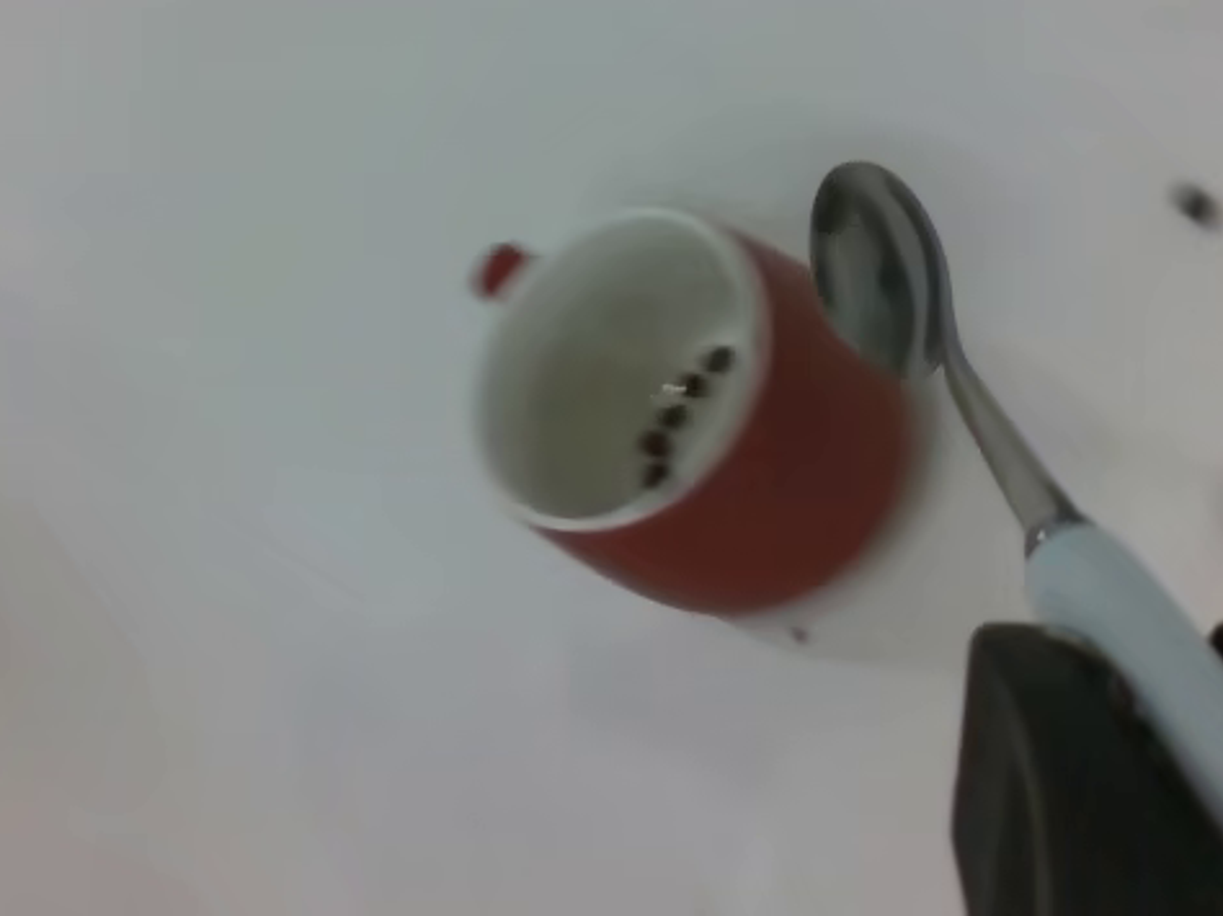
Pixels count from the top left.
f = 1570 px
object width the red cup ... 4.2 in.
